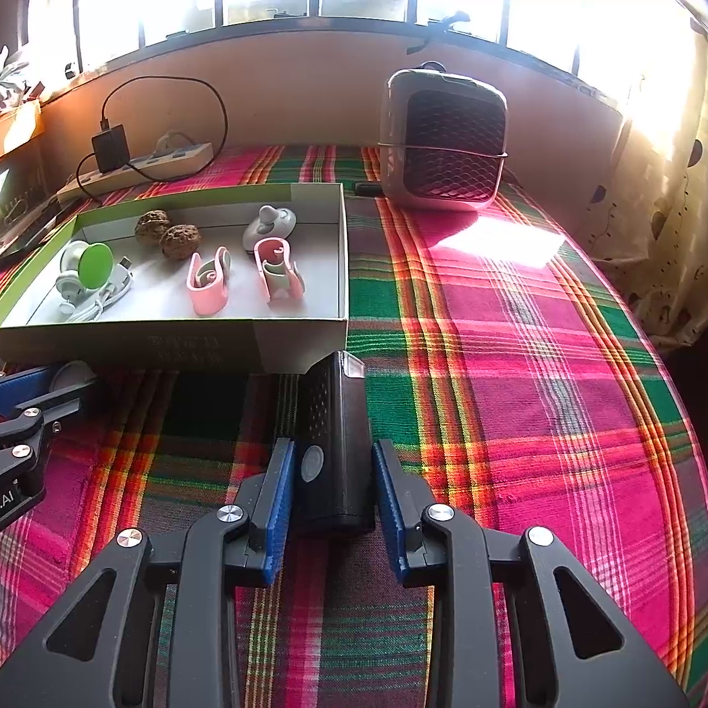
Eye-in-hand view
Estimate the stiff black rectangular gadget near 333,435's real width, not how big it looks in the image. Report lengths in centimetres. 3
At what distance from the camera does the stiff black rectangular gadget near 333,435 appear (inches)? 4
